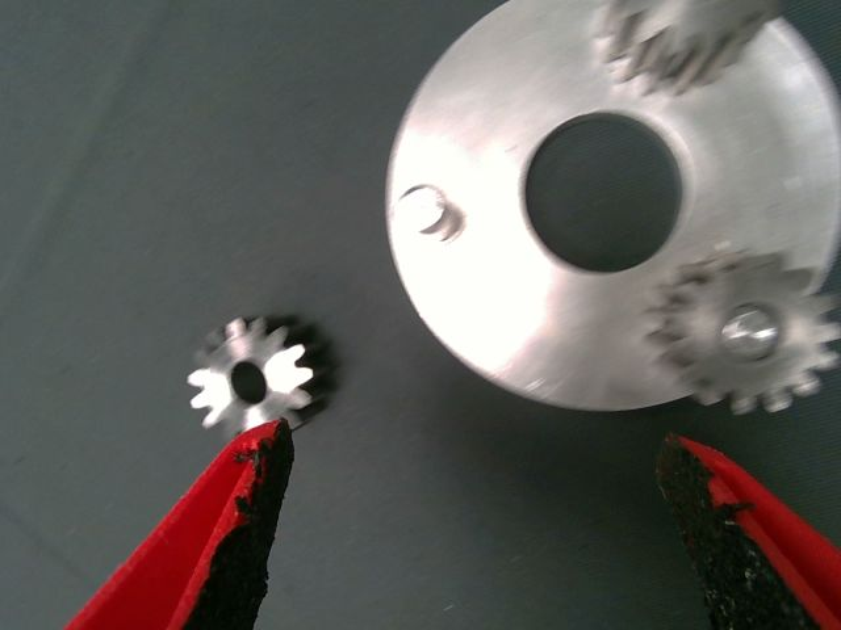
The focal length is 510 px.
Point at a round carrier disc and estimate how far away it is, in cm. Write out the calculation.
Location: (556, 331)
Endpoints: (592, 408), (625, 83)
Apparent size = √((625 - 592)² + (408 - 83)²) = 327 px
Actual size ≈ 10.0 cm
Depth = focal length · actual size / apparent size = 510 · 10.0 / 327 = 15.6 cm
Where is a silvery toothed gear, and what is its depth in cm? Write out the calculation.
Location: (250, 377)
Endpoints: (188, 380), (311, 369)
Apparent size = √((311 - 188)² + (380 - 369)²) = 123 px
Actual size ≈ 4.1 cm
Depth = focal length · actual size / apparent size = 510 · 4.1 / 123 = 17.0 cm
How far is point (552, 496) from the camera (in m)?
0.171
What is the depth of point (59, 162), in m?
0.193
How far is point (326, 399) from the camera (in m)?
0.182
